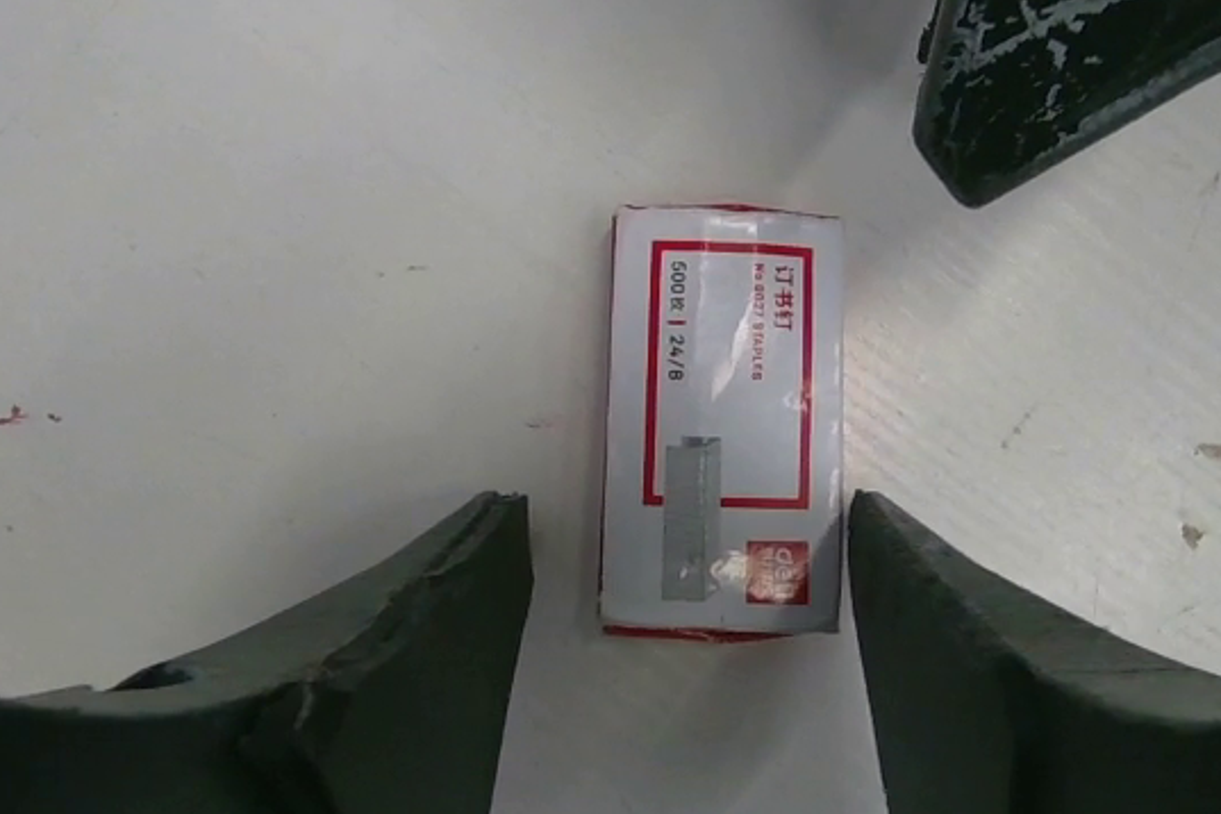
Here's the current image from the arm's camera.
To pick up the box, how wide is it across in m?
Answer:
Around 0.038 meters.
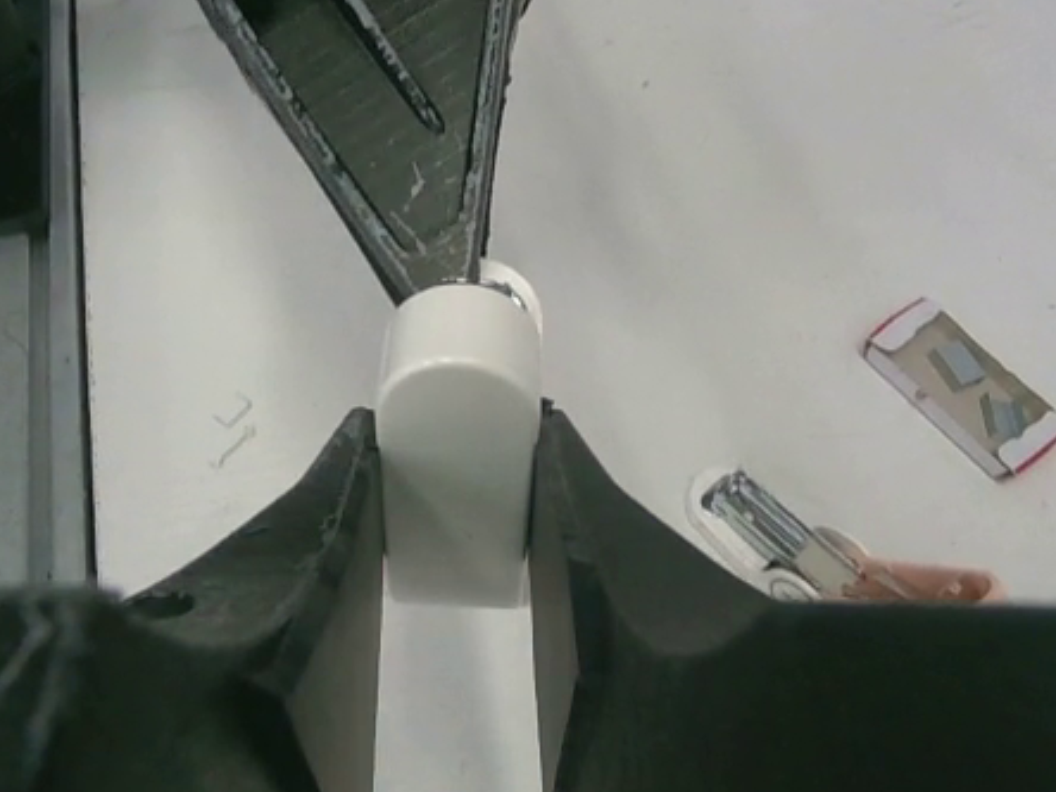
To pick up the stapler, how wide is it across in m?
Answer:
Around 0.021 meters.
